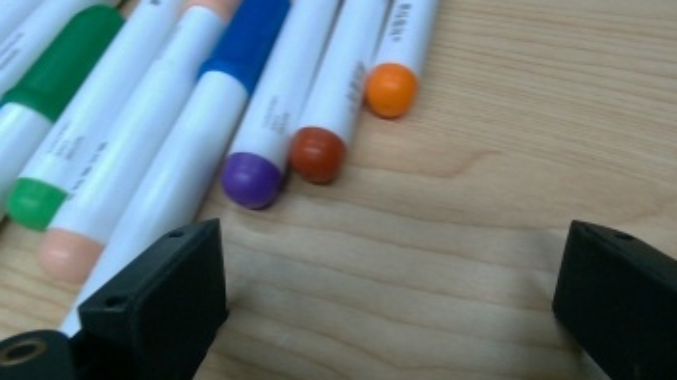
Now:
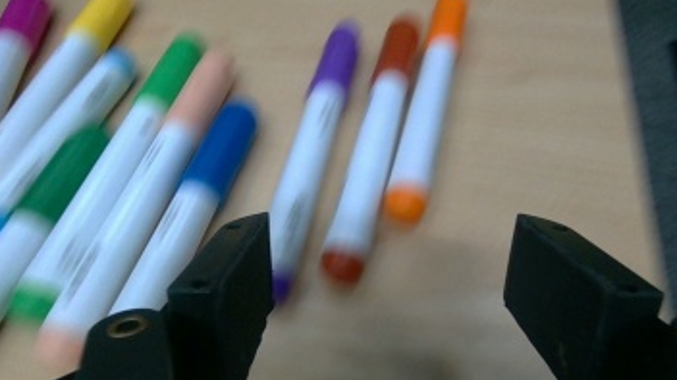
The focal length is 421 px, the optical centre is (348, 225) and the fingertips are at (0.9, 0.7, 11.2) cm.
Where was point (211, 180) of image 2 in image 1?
[235, 71]
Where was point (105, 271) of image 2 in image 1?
[117, 173]
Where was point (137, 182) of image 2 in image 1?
[155, 74]
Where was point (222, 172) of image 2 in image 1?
[249, 61]
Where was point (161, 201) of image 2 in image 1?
[181, 95]
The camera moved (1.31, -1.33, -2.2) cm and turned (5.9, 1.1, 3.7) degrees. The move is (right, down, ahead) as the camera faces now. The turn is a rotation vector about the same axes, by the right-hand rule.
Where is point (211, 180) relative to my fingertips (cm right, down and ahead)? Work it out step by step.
Match in image 1: (235, 71)
Lens distortion: small
With the camera's turn undone = (235, 71) rotated by (-5.9, -1.1, -3.7) degrees = (222, 125)
Shift in y = 125 - 180 = -55 px
Pixels from centre = 125 - 225 = -100 px
Depth = (focal length * move down - pixels from centre * move ahead) / shift = (421 * (-1.33) - (-100) * (-2.2)) / (-55) = (-559.93 - 220) / (-55) = -779.93 / (-55) = 14.2 cm
Right of the camera = (x - centre x) * depth / focal length = (211 - 348) * 14.2 / 421 = -4.6 cm
Down from the camera = (y - centre y) * depth / focal length = (180 - 225) * 14.2 / 421 = -1.5 cm
Offset = (right, down, depth) - fingertips = (-4.6, -1.5, 14.2) - (0.9, 0.7, 11.2) = (-5.5, -2.2, 3.0) cm
If I closed now, would that point be between the fingertips? no
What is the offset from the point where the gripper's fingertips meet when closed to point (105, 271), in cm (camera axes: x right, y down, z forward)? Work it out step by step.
Match in image 1: (117, 173)
Lens distortion: small
With the camera's turn undone = (117, 173) rotated by (-5.9, -1.1, -3.7) degrees = (106, 232)
Shift in y = 232 - 271 = -39 px
Pixels from centre = 232 - 225 = 7 px
Depth = (focal length * move down - pixels from centre * move ahead) / shift = (421 * (-1.33) - 7 * (-2.2)) / (-39) = (-559.93 - (-15.4)) / (-39) = -544.53 / (-39) = 14.0 cm
Right of the camera = (x - centre x) * depth / focal length = (105 - 348) * 14.0 / 421 = -8.1 cm
Down from the camera = (y - centre y) * depth / focal length = (271 - 225) * 14.0 / 421 = 1.5 cm
Offset = (right, down, depth) - fingertips = (-8.1, 1.5, 14.0) - (0.9, 0.7, 11.2) = (-9.0, 0.8, 2.8) cm
If I closed now, would that point be between the fingertips? no
